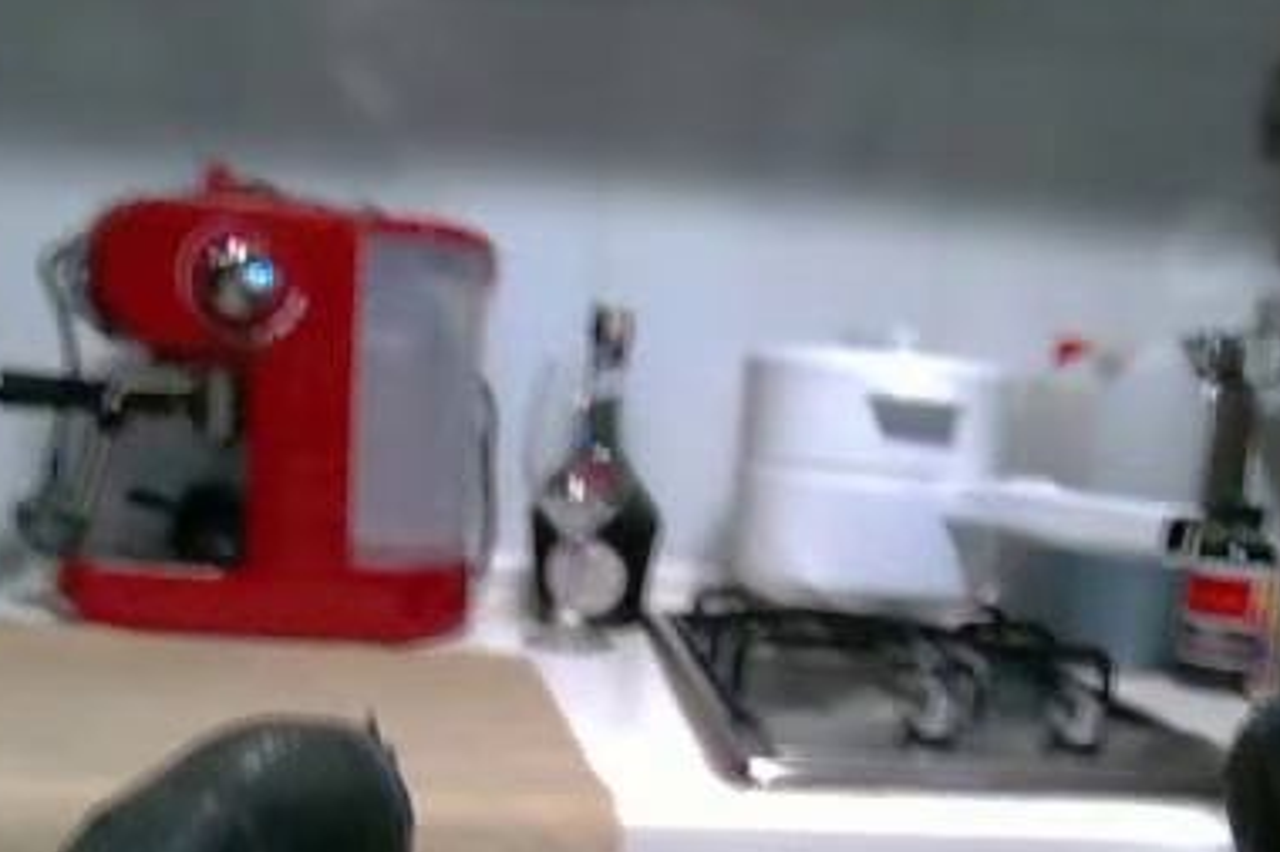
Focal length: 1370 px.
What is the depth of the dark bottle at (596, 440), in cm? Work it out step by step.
True size ≈ 21.6 cm
Edges: (596, 308), (596, 624)
Apparent size = 624 − 308 = 316 px
Depth = focal length × true size ÷ apparent size = 1370 × 21.6 ÷ 316 = 93.6 cm
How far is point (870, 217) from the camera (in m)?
1.027
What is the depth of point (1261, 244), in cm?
108.0
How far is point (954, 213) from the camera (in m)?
1.036
